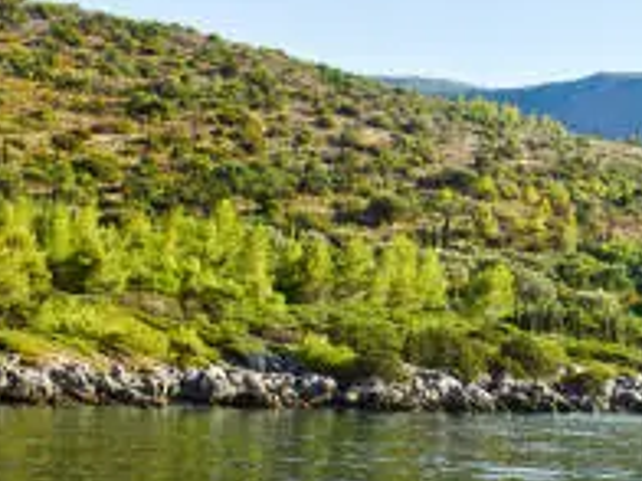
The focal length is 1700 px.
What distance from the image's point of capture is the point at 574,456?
57435 millimetres

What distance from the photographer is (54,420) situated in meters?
70.9

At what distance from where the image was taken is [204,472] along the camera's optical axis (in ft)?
146

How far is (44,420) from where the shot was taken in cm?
7064

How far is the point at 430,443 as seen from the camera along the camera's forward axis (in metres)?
63.1

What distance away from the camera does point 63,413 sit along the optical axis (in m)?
77.3

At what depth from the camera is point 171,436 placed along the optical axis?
2415 inches

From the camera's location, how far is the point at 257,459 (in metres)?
50.4

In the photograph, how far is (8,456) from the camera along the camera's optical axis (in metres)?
48.0

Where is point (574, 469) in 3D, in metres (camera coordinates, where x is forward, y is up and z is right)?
(50.46, -6.91, 7.60)
